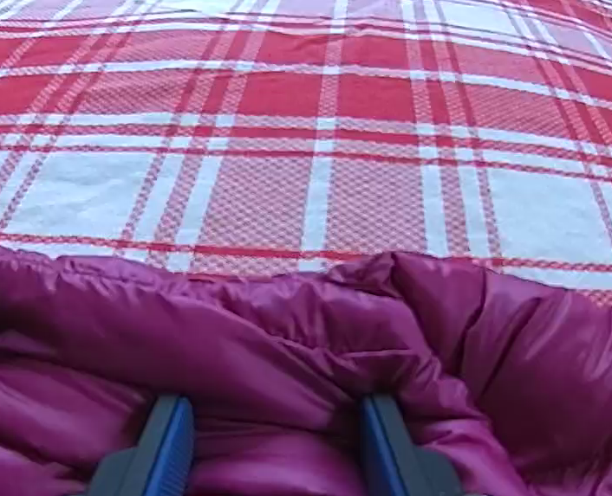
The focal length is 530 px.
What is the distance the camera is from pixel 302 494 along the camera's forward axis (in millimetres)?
102

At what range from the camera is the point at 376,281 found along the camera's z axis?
0.126m

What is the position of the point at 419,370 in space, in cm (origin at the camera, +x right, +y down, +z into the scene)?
(2.5, 2.7, 11.4)

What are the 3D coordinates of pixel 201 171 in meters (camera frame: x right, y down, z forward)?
(-0.035, -0.026, 0.176)

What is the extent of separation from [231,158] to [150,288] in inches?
2.96

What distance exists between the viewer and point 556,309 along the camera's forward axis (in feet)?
0.386

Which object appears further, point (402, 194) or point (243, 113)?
point (243, 113)

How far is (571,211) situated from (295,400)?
0.121m

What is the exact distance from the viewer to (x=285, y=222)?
0.529 feet

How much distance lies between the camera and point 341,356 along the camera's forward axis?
0.117m

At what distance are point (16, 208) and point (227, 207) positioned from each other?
0.074 meters

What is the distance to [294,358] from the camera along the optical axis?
0.379 ft

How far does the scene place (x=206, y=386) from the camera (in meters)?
0.113

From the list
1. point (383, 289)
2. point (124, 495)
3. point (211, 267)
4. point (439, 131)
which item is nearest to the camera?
point (124, 495)

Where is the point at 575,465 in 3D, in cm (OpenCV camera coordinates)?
(6.1, 4.8, 10.1)

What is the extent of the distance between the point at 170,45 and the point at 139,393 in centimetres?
18.5

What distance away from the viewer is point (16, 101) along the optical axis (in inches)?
8.15

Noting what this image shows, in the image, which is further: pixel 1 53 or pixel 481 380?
pixel 1 53

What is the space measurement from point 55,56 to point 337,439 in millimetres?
228

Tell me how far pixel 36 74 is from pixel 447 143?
189 mm

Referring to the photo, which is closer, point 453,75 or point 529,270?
point 529,270

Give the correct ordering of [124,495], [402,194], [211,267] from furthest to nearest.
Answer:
[402,194] > [211,267] > [124,495]

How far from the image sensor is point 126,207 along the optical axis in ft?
0.537
